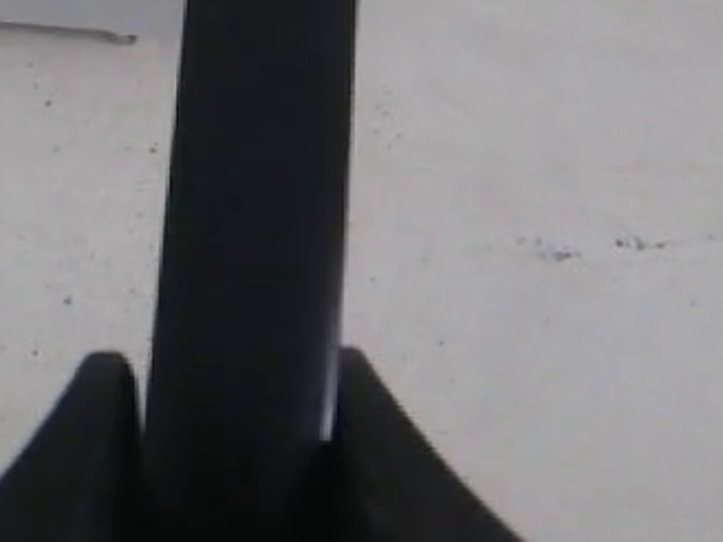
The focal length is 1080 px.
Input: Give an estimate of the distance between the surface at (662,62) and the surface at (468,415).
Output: Estimated: 7.6 cm.
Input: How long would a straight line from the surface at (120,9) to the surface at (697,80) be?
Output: Around 10.9 cm.
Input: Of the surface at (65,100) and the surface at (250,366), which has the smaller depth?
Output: The surface at (250,366), I think.
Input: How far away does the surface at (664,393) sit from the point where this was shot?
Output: Around 20.6 cm.
